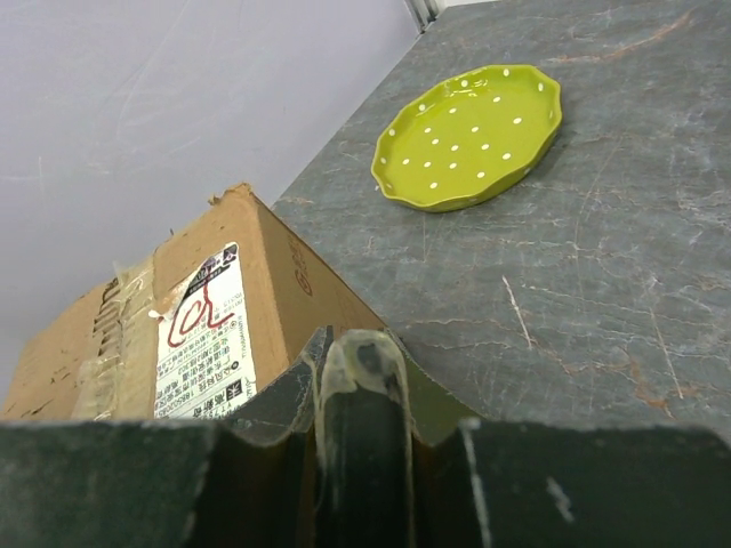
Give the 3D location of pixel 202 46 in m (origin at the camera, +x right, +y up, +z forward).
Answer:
(-0.199, 0.284, 0.549)

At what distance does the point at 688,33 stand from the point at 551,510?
0.520m

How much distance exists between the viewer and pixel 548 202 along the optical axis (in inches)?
14.70

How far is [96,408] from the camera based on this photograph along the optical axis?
0.199m

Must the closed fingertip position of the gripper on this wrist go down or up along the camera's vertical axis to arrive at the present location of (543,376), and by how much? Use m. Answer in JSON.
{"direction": "down", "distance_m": 0.047}

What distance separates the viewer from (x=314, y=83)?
0.658 m

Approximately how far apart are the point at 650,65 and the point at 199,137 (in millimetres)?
510

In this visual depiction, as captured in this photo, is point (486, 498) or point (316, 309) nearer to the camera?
point (486, 498)

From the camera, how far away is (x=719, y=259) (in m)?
0.281

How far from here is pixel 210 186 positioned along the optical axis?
61.4 cm

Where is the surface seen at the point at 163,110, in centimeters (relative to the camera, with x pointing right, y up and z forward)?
(-24.6, 20.4, 54.7)

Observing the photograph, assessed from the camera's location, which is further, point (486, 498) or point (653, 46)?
point (653, 46)

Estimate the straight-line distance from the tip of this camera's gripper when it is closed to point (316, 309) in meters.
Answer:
0.065

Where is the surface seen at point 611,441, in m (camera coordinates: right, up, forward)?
(0.019, -0.013, 0.033)

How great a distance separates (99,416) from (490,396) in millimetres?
234

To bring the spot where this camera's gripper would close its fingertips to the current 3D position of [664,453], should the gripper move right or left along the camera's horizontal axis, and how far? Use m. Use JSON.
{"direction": "right", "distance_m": 0.024}

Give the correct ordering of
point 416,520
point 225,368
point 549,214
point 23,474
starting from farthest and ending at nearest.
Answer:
point 549,214 > point 225,368 > point 416,520 > point 23,474

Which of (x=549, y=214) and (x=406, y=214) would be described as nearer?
(x=549, y=214)

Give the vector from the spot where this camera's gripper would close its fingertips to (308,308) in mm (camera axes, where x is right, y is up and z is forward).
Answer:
(-23, 5, 54)

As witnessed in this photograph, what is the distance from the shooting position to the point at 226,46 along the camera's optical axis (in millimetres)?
565

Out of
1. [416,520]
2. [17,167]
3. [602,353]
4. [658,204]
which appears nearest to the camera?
[416,520]

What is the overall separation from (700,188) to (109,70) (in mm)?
583

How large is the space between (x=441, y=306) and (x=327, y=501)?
311 mm

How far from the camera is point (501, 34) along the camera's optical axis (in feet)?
1.810

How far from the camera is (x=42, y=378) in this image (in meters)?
0.242

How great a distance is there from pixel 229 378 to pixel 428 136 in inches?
15.64

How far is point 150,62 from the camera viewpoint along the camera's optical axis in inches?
20.48
